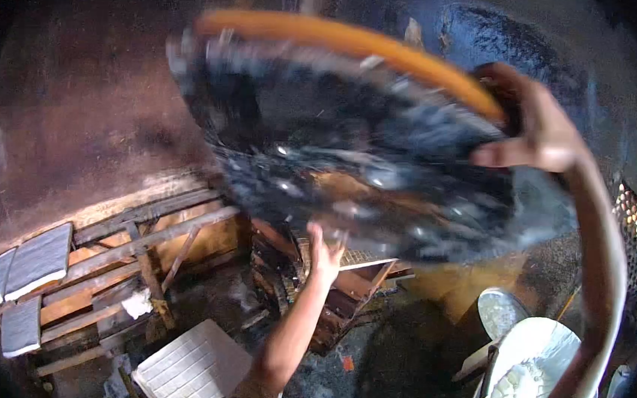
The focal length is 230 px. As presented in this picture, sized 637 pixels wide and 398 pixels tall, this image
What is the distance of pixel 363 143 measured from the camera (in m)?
0.212

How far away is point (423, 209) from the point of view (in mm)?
295

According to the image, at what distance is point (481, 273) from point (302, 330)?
4.716 feet

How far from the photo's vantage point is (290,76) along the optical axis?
16.4 cm

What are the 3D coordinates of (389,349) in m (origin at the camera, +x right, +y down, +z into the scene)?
(0.502, 1.069, 1.327)

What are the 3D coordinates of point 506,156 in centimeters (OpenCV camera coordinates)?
(14.9, -3.4, 13.6)

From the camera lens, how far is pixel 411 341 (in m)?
1.350

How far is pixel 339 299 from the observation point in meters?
0.751

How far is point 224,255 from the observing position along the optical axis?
1.853 metres

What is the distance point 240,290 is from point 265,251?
0.997 m

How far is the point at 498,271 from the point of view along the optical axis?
114.4 centimetres

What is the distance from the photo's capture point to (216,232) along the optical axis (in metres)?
1.698

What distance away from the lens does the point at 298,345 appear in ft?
1.198

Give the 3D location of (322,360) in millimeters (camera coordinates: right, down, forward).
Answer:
(22, 1047, 1227)
